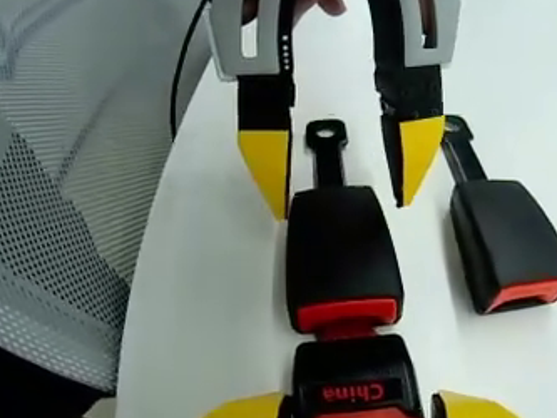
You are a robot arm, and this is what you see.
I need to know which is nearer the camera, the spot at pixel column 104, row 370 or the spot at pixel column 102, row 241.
spot at pixel column 104, row 370
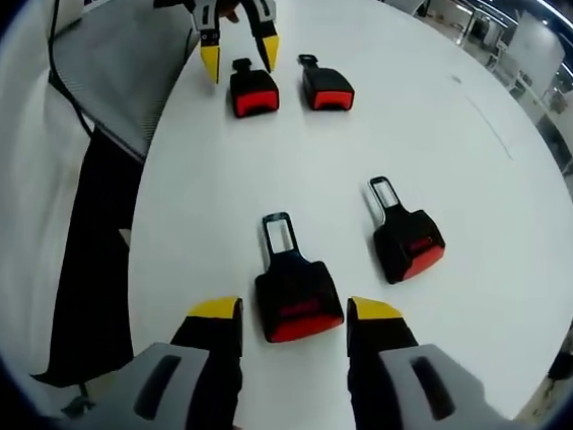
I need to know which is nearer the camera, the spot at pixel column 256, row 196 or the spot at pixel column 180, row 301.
spot at pixel column 180, row 301
